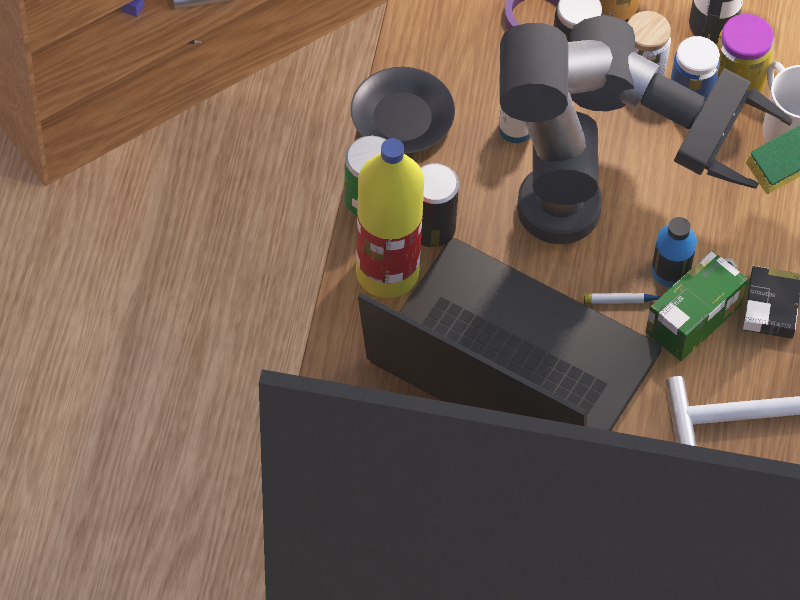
Input: Tell me the distance between the marker at (618,298) and the bottle at (389,222). [feet]
Output: About 1.2 ft.
Input: Seen from the camera, which is farther off, the box at (696,305) or the surface at (344,136)?
Output: The surface at (344,136).
Input: Say which is more distant from the camera: the surface at (88,199) or the surface at (653,410).
Output: The surface at (88,199).
Input: From this vantage point, how far off is the surface at (539,185)? [feet]
Output: About 13.6 ft.
